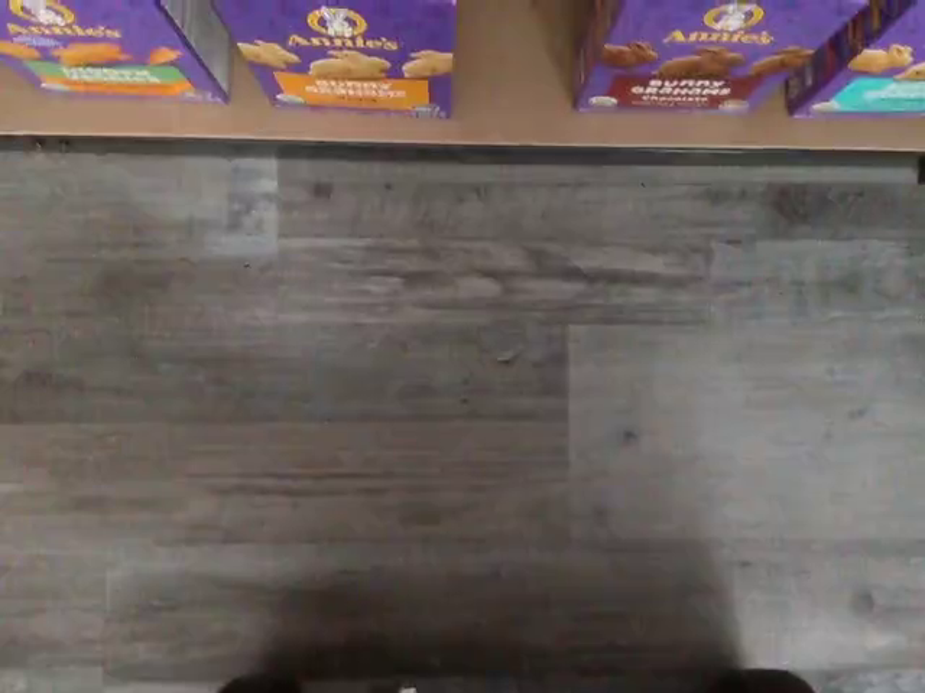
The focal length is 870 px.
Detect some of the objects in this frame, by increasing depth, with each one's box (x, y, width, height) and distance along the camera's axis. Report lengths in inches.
1. purple snack box: [215, 0, 242, 118], 21.9 in
2. purple snack box: [0, 0, 230, 103], 22.1 in
3. purple snack box: [577, 0, 286, 113], 22.5 in
4. purple snack box: [786, 0, 139, 117], 23.2 in

